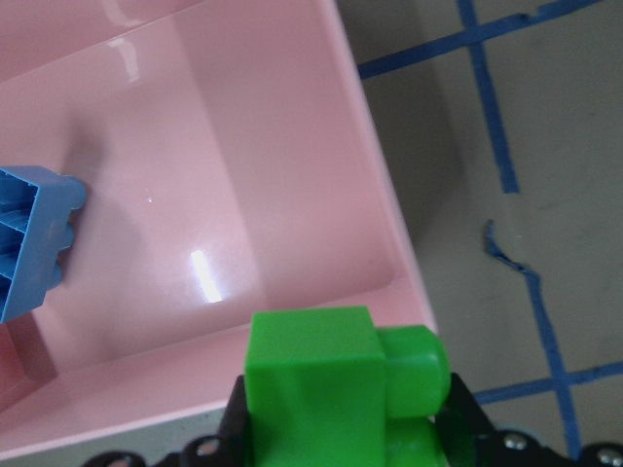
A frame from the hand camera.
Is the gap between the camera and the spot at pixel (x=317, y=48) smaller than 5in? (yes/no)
No
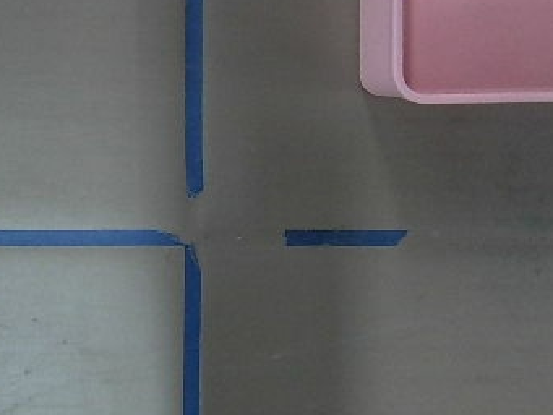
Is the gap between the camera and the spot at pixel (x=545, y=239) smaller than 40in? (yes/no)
Yes
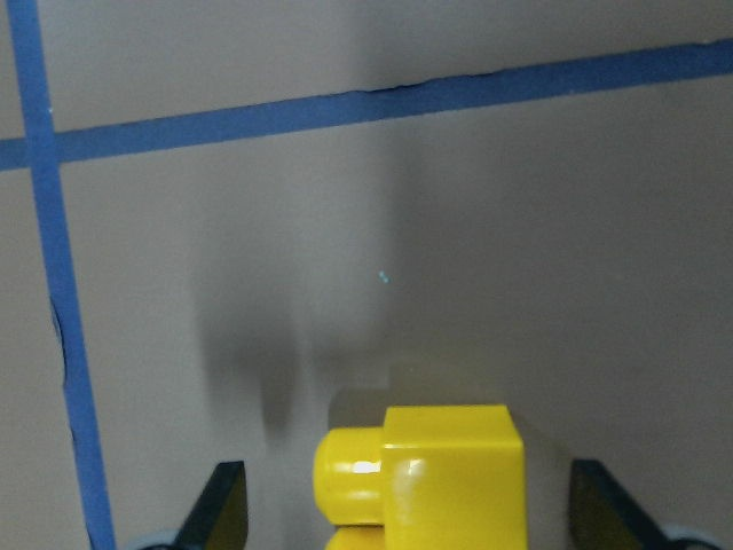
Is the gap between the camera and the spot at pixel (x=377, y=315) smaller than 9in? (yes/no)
Yes
